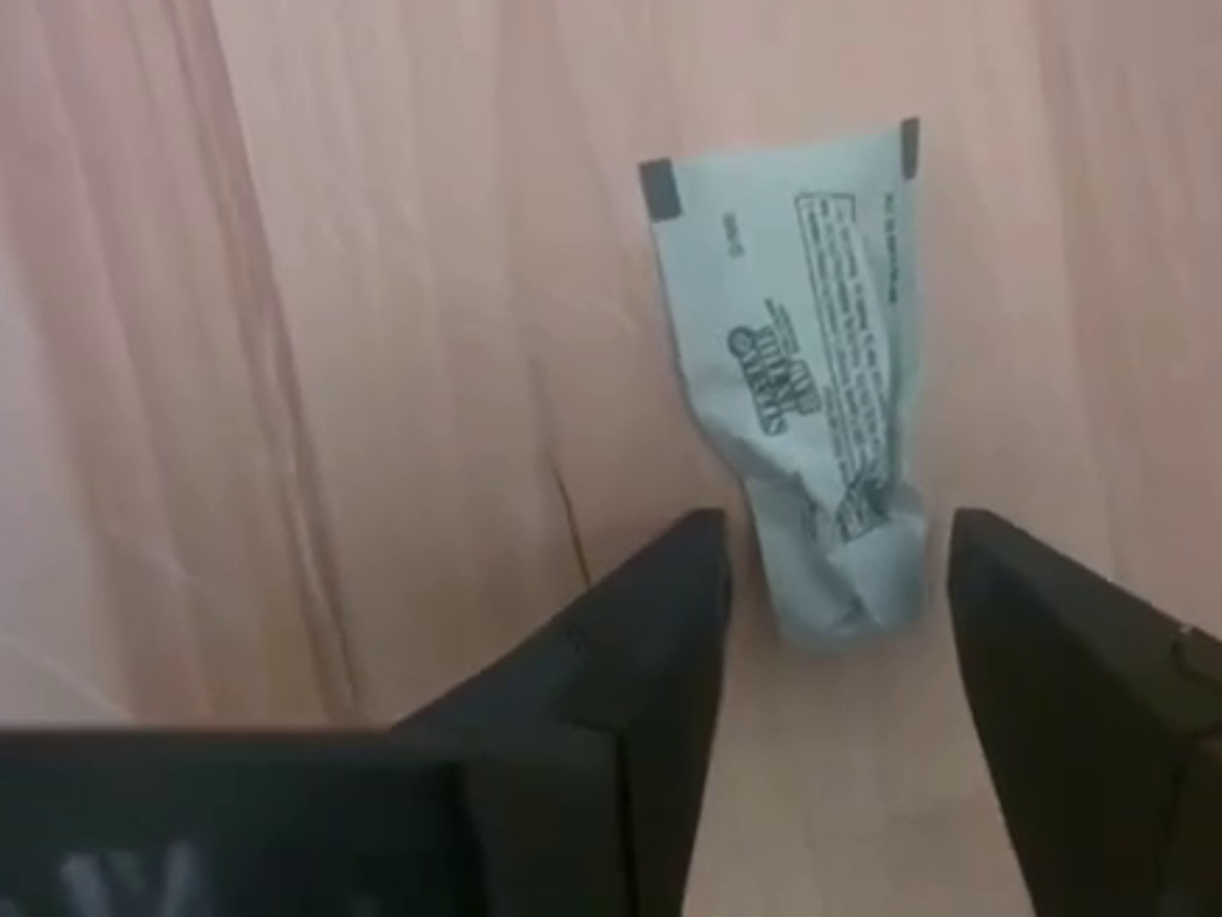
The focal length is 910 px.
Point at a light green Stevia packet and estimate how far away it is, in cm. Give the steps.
Pixel: (784, 219)
Opposite edges: (779, 150), (856, 639)
Size in the image = √((856 − 779)² + (639 − 150)²) = 495 px
True size ≈ 5.6 cm
Depth = focal length × true size ÷ size in the image = 910 × 5.6 ÷ 495 = 10.3 cm
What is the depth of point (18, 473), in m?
0.089
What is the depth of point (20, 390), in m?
0.088
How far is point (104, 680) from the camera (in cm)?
9.1
